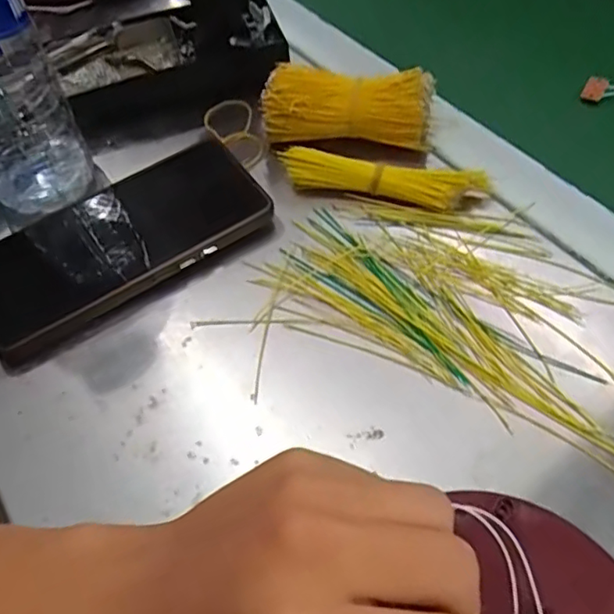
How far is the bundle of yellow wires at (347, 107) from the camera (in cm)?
36.0
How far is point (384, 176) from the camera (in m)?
0.333
